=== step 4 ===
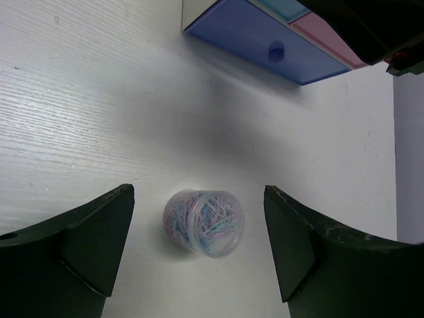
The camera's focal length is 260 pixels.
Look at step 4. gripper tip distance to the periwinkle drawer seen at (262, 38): 0.220 m.
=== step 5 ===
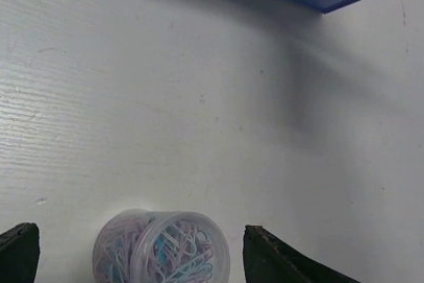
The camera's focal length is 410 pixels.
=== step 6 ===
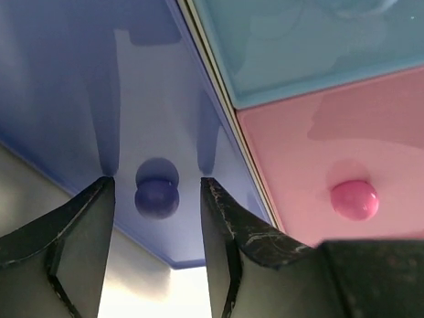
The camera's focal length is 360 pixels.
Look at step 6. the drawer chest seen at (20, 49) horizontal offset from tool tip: Left 0.034 m.
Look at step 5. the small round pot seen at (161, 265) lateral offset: Right 0.009 m.
